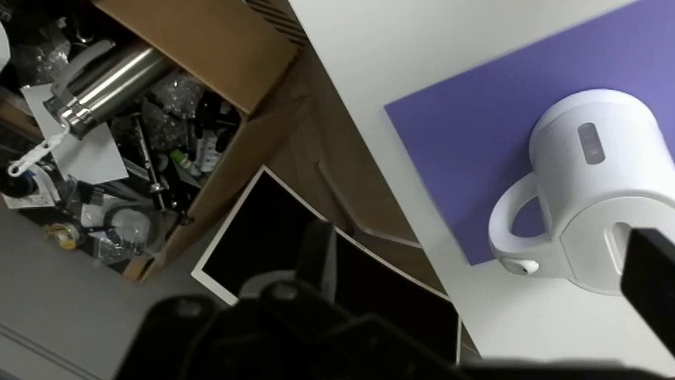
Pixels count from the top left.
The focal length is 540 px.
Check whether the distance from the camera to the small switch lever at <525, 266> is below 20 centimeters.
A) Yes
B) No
B
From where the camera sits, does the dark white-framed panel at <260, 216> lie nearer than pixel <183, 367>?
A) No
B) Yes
A
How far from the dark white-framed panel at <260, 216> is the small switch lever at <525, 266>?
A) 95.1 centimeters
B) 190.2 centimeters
A
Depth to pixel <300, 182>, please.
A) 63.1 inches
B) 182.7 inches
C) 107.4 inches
A
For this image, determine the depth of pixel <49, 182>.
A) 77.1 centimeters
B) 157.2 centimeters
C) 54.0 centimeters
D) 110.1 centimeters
D
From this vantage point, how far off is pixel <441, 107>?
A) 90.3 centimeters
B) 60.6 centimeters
B
